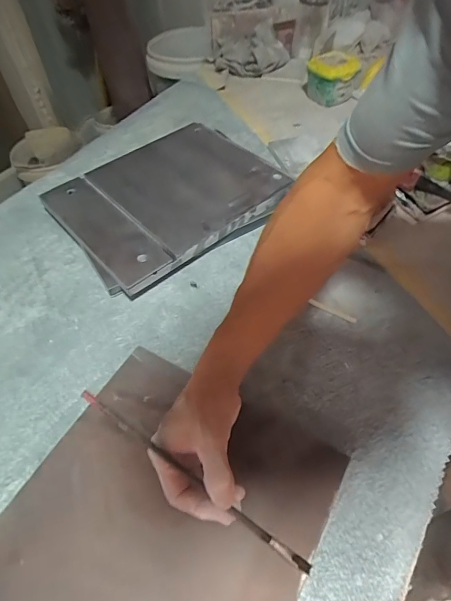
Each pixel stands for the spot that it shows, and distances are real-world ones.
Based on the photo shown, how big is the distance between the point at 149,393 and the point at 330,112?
2.480 ft

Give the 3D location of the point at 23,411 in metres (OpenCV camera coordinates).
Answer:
(-0.252, 0.138, 0.479)

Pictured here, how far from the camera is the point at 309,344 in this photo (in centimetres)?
52.1

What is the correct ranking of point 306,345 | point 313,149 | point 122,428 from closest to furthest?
point 122,428 < point 306,345 < point 313,149

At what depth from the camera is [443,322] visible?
0.528 metres

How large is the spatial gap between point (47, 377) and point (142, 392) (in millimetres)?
139

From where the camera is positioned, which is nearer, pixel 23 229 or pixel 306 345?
pixel 306 345

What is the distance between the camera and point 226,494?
0.319 meters

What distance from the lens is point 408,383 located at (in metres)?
0.480

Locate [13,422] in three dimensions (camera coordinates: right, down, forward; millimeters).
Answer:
(-259, 149, 471)

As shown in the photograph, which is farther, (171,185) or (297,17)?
(297,17)

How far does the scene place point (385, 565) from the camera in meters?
0.371

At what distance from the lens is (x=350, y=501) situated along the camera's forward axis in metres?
0.406

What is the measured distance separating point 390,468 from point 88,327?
1.394ft

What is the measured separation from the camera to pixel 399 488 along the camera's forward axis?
41.0 cm

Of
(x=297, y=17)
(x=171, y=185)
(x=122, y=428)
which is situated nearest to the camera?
(x=122, y=428)

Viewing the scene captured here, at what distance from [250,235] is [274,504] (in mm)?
407

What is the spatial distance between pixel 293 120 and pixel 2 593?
3.029 feet

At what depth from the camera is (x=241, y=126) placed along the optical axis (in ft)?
2.802

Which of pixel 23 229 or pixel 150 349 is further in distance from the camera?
pixel 23 229

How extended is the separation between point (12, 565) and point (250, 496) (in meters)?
0.234

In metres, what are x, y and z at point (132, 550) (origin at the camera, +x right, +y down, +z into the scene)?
(-0.088, 0.237, 0.364)

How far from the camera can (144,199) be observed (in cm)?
67.0
